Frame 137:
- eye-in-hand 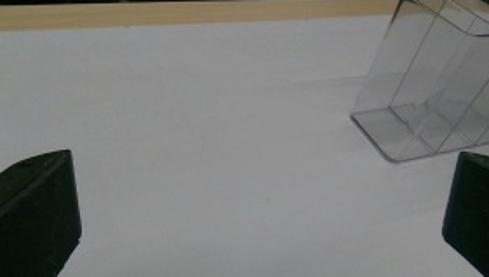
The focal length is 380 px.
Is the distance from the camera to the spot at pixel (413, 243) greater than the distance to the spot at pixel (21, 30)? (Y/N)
N.
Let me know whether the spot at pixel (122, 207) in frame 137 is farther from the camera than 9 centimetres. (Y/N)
Y.
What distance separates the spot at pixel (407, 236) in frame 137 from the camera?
23.0 centimetres.
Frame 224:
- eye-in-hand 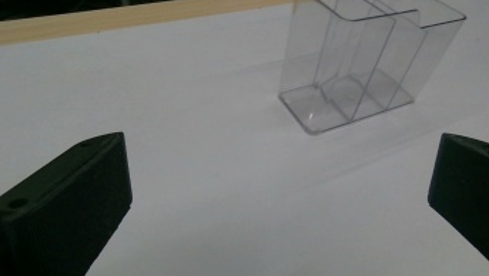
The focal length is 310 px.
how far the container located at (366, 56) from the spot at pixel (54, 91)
26.0 centimetres.
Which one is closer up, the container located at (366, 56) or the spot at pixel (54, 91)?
The container located at (366, 56).
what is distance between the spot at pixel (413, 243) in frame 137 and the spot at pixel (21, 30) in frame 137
38.6 centimetres.
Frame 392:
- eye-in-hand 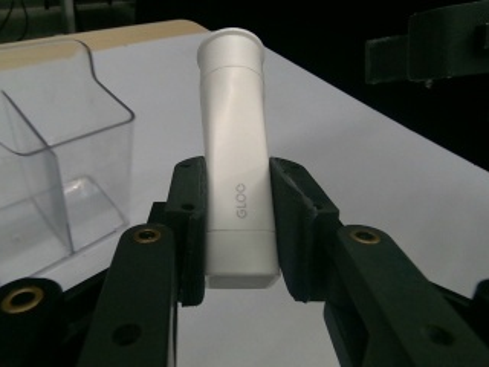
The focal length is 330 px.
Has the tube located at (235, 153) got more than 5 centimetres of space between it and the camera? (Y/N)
Y.
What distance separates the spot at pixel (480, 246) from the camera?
29.5 centimetres.
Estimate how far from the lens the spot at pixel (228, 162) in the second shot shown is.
23.3 centimetres.
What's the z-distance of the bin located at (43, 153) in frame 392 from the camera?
13.0 centimetres.
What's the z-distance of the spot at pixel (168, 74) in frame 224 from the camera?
30.3 centimetres.
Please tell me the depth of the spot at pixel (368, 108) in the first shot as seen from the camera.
28.3 centimetres.
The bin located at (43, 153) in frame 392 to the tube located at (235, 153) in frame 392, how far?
8.6 centimetres.
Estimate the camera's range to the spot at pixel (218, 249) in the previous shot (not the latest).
18.8 centimetres.
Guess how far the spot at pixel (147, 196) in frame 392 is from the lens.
23.9 centimetres.
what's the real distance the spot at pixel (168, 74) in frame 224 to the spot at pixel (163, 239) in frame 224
16.9 centimetres.
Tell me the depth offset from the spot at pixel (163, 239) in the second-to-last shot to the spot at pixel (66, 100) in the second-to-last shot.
8.1 centimetres.
